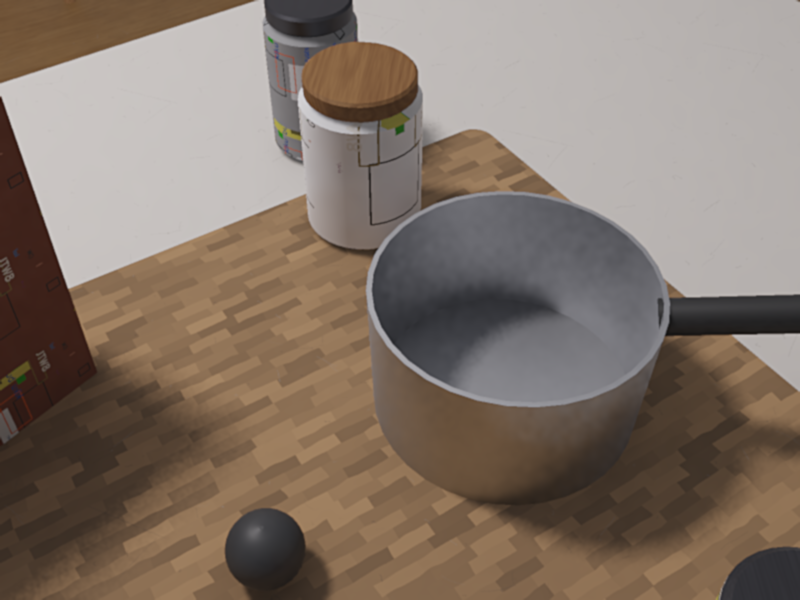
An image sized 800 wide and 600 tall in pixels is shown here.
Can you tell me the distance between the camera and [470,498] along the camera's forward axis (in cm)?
55.9

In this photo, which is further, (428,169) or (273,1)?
(428,169)

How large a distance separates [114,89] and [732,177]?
1.736ft

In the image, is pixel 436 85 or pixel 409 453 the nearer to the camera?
pixel 409 453

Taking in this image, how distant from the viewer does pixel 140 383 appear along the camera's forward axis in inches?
24.41

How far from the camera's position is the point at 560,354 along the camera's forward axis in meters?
0.632

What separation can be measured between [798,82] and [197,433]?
2.013ft

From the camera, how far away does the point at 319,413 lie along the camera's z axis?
60.3 cm

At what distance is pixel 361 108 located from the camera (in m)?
0.616

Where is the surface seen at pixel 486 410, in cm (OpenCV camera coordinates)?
(4.4, 5.6, 49.5)

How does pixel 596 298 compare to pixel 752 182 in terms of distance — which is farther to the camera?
pixel 752 182

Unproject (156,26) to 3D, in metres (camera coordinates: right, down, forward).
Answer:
(-0.528, -0.593, 2.101)

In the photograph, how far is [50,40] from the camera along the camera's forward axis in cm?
206.1

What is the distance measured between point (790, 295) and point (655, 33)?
465 mm

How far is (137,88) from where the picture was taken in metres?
0.853

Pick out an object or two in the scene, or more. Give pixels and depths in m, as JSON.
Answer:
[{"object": "ball", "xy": [265, 549], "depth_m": 0.493}]

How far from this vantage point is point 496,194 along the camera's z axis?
1.980 feet

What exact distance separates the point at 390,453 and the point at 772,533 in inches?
8.74
